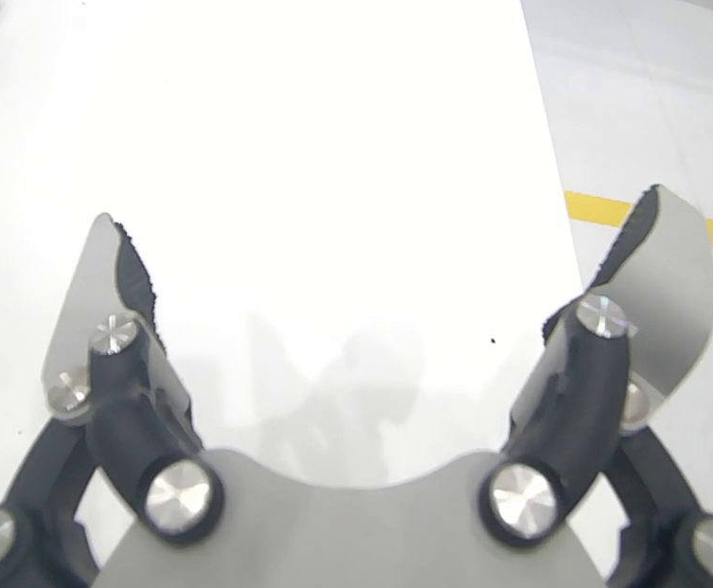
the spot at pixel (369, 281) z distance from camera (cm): 24
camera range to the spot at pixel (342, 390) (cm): 21
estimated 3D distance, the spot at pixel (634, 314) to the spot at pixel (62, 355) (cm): 11
